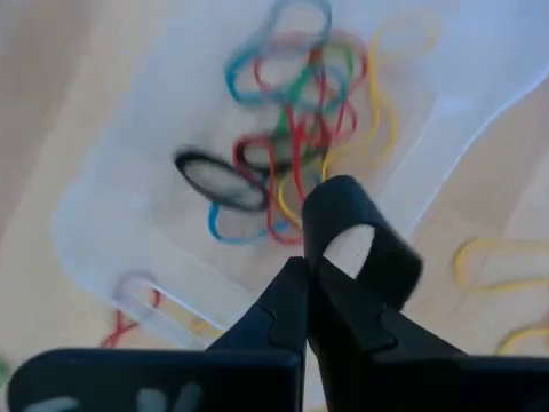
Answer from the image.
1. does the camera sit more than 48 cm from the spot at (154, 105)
no
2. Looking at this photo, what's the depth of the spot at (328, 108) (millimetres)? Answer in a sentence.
The z-distance from the camera to the spot at (328, 108) is 231 mm.
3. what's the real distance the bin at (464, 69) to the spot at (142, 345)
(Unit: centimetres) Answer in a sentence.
A straight line from the bin at (464, 69) to the spot at (142, 345) would be 26.9 cm long.
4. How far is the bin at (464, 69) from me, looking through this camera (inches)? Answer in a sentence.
The range from the camera to the bin at (464, 69) is 9.0 in.
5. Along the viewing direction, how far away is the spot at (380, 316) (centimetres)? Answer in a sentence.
Looking through the camera, the spot at (380, 316) is about 7.0 cm away.
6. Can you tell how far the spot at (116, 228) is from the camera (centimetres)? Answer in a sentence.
The spot at (116, 228) has a depth from the camera of 23.6 cm.
